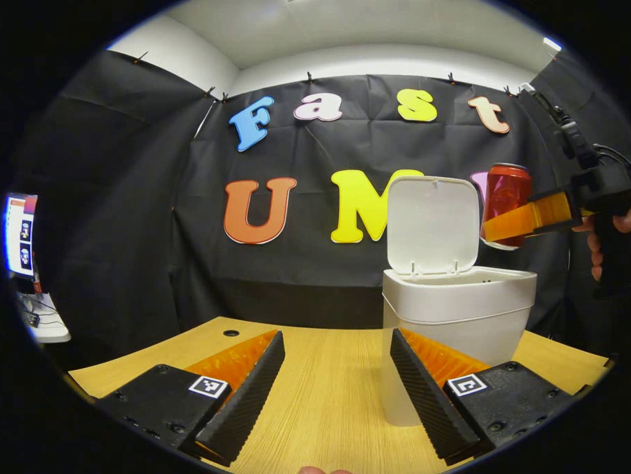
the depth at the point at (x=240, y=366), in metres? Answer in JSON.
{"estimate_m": 0.091}
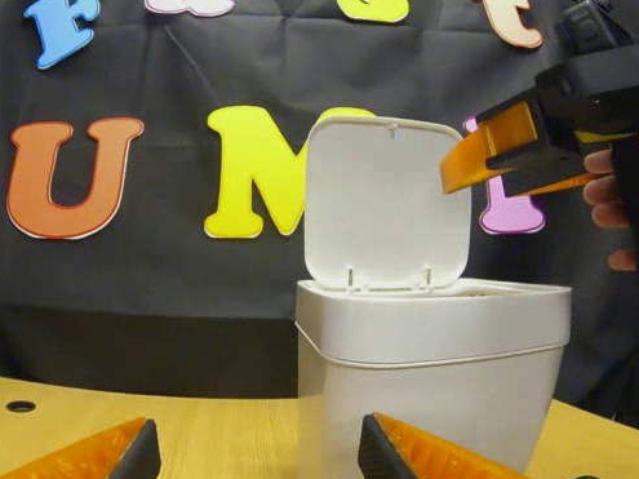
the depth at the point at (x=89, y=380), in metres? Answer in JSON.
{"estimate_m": 0.625}
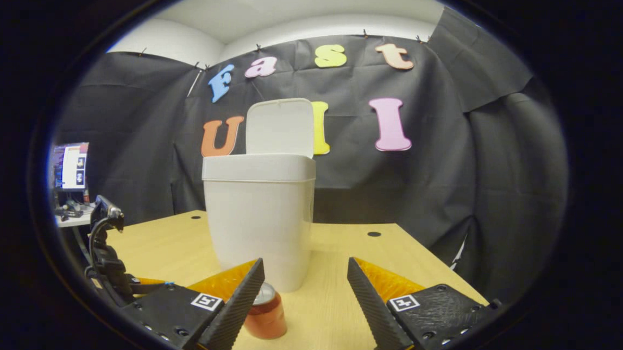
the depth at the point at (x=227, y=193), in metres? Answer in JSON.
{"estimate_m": 0.265}
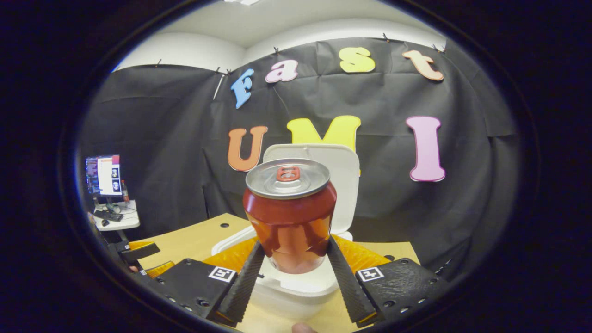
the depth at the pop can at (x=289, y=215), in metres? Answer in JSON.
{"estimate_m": 0.074}
